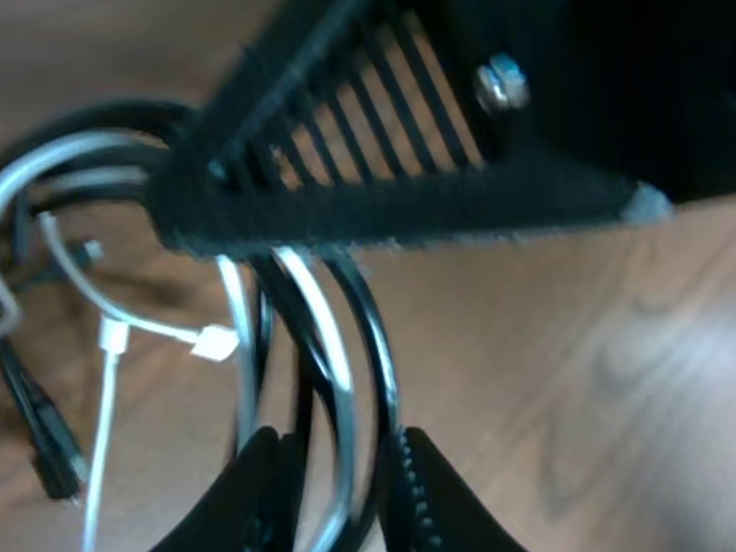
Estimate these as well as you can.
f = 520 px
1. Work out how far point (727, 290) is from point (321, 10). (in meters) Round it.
0.52 m
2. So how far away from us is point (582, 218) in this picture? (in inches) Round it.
3 in
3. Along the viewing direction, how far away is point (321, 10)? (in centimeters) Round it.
8 cm
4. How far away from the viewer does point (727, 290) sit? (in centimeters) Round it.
48 cm
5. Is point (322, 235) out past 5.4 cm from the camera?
Yep
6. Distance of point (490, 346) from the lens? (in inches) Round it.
14 in
